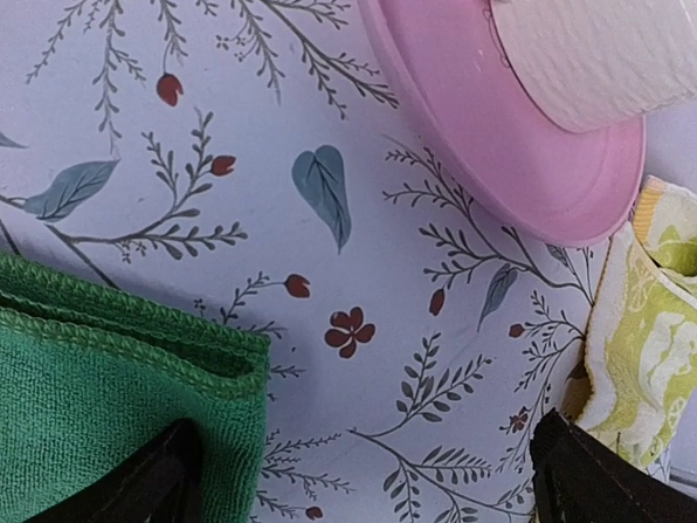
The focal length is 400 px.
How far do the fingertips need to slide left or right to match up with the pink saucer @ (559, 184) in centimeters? Right: 9.2 cm.
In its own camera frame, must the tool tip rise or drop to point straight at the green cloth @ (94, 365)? Up.
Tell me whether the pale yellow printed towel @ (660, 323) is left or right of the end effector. Right.
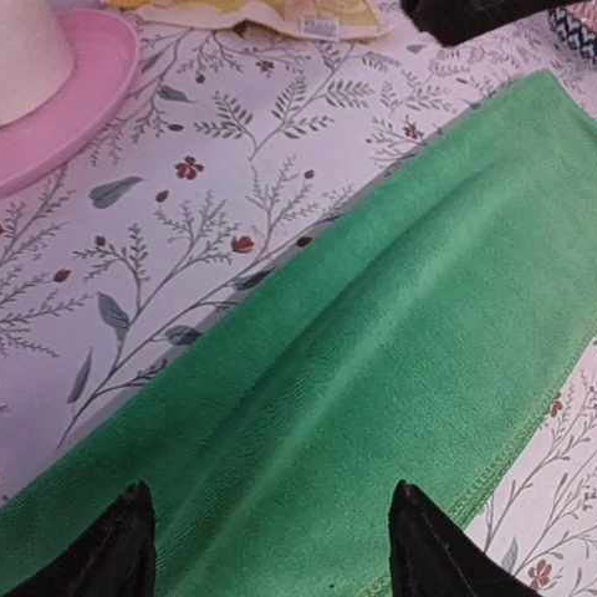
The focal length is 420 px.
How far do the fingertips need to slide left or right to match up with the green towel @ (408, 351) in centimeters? Right: 6.2 cm.
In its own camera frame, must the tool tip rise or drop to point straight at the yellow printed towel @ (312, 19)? Up.
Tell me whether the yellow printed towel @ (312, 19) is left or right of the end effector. Right.
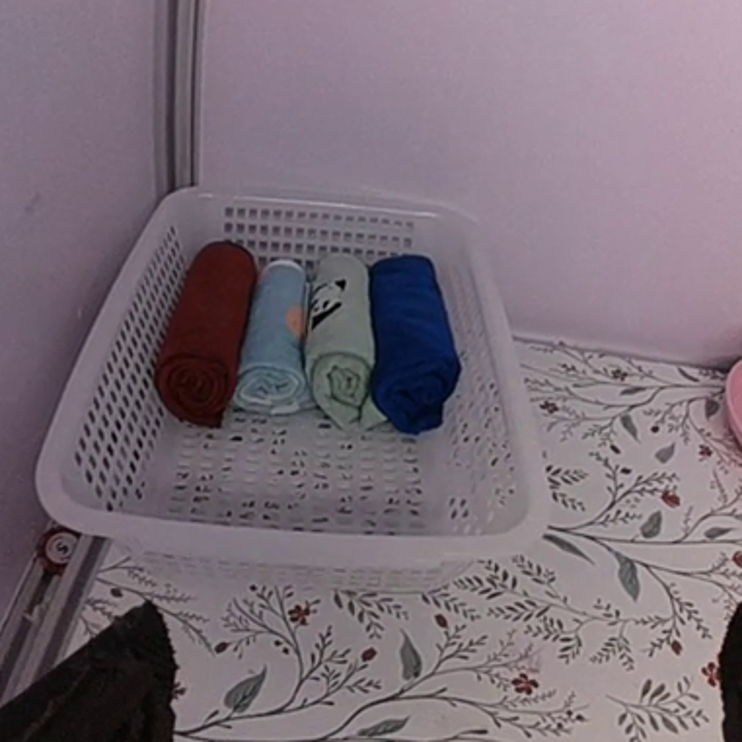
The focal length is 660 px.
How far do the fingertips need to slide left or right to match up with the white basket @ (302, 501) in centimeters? Left: 9.7 cm.
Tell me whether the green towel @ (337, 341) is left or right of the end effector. Left.
